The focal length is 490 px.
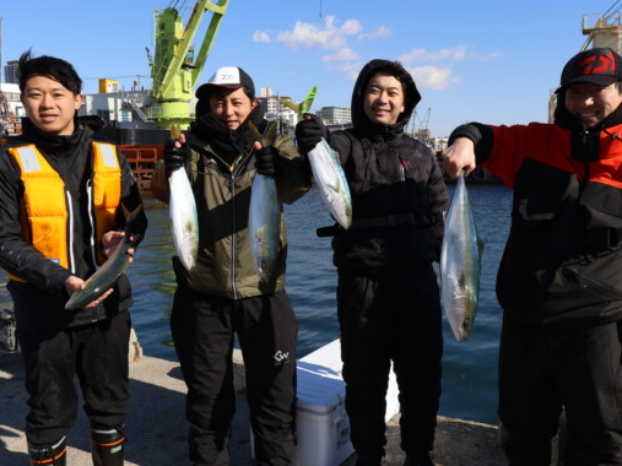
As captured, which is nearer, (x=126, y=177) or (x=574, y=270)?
(x=574, y=270)

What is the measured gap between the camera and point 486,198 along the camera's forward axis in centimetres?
3384

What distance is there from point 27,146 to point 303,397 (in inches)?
89.6

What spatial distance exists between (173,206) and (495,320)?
8.71 m

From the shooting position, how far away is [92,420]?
3.06 metres

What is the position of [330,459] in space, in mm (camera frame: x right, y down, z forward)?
(131, 1498, 3271)

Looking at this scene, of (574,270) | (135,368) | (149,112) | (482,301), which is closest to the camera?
(574,270)

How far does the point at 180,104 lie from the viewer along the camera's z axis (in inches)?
1422

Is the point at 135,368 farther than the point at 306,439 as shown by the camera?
Yes

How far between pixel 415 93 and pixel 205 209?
1.52m

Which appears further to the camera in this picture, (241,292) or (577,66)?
(241,292)

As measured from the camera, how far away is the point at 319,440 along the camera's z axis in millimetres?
3220

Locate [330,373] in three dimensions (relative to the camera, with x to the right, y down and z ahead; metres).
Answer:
(0.15, 1.06, 3.74)

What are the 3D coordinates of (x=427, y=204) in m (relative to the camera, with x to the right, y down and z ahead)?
(0.75, -0.19, 3.17)

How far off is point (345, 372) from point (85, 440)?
2192 mm

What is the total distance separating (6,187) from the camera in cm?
280

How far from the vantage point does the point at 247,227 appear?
313 cm

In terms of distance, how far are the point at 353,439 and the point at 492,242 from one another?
15797 mm

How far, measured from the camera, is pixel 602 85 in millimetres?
2310

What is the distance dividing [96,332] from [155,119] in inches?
1462

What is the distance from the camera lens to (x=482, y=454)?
3460 mm

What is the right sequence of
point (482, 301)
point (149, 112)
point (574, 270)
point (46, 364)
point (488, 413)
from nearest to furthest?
point (574, 270)
point (46, 364)
point (488, 413)
point (482, 301)
point (149, 112)

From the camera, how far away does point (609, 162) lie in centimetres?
236
